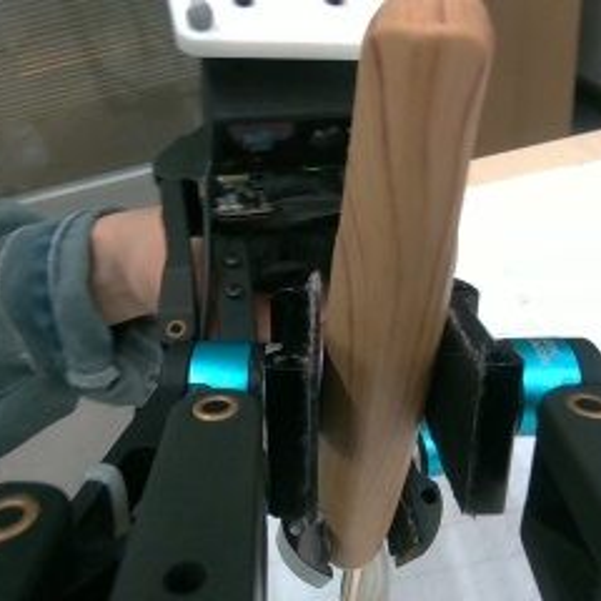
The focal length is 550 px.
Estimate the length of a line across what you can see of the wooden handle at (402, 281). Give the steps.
Physical size ≈ 1.7 cm
Edges: (333, 270), (449, 290)
Apparent size = √((449 - 333)² + (290 - 270)²) = 118 px
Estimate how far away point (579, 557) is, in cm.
6.3
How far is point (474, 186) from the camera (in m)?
0.518
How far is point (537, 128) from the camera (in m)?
1.864
